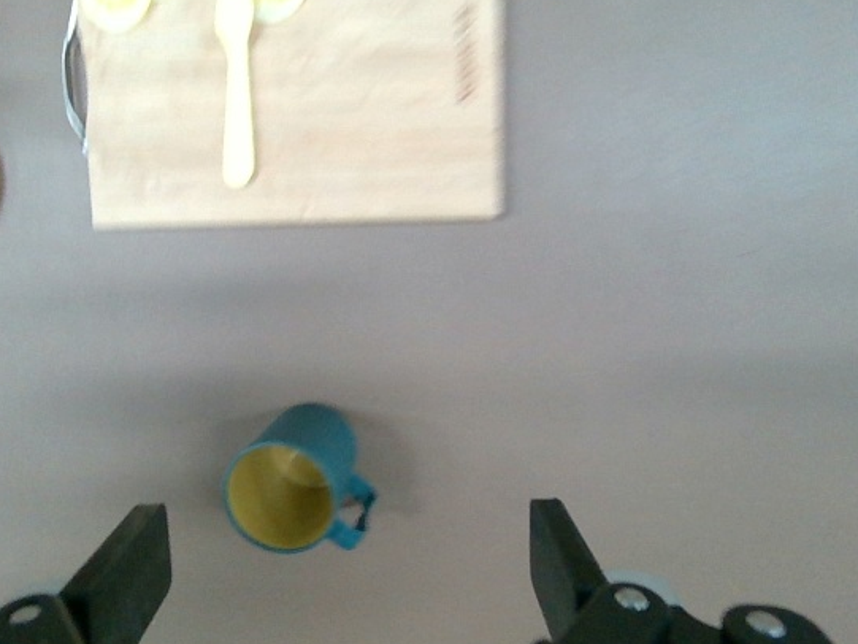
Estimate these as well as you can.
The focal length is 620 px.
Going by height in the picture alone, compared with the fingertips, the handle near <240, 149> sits higher.
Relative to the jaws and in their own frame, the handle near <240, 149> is 10.3 cm left, 12.7 cm up and 31.9 cm forward.
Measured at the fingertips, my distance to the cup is 34.1 cm.
